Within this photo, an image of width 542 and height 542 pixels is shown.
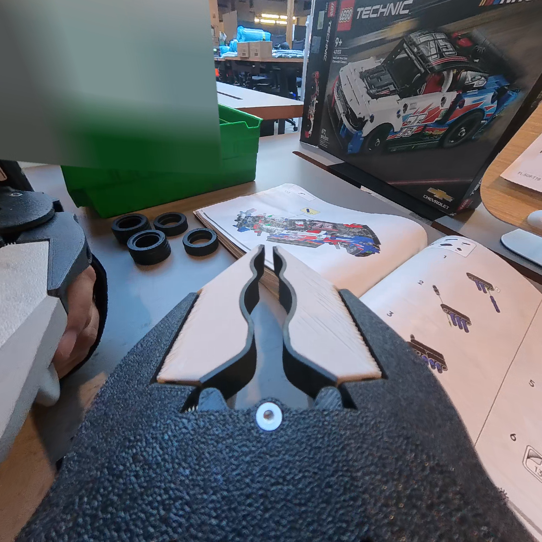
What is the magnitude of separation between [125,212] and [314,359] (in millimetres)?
381

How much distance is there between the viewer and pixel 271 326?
0.690ft

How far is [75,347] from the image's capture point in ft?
0.468

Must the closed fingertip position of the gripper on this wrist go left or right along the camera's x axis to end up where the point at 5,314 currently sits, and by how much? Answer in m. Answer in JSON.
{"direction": "left", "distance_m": 0.090}

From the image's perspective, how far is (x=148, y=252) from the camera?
254mm

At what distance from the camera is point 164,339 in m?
0.075

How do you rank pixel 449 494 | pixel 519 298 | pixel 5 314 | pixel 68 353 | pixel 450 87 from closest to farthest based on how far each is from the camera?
pixel 449 494 < pixel 5 314 < pixel 68 353 < pixel 519 298 < pixel 450 87

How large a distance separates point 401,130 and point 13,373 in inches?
20.66

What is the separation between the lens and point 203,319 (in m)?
0.082

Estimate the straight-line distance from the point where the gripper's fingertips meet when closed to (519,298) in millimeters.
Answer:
238

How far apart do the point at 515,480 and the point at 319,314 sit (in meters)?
0.173

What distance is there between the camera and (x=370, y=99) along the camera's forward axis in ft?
1.416

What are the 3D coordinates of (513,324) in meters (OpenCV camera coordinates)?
(0.206, 0.045, 0.193)

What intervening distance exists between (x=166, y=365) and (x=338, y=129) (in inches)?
23.85

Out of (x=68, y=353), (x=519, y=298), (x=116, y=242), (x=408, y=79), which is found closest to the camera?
(x=68, y=353)

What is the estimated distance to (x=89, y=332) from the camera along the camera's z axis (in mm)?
147

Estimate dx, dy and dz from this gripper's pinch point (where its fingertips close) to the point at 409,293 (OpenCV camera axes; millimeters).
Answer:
(119, 33, 42)

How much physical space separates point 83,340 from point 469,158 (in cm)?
47.8

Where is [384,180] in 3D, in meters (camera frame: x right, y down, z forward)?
(0.225, -0.179, 0.452)

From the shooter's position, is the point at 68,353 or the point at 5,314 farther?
the point at 68,353

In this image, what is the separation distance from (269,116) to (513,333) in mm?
710

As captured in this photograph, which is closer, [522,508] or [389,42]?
[522,508]

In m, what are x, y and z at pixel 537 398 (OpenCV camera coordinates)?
(0.193, 0.092, 0.165)

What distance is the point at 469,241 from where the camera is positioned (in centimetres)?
23.9

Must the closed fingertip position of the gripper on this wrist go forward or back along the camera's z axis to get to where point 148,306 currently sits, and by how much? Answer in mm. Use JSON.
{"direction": "forward", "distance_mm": 70}

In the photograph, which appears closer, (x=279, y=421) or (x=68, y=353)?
(x=279, y=421)

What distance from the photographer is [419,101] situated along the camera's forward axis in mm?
359
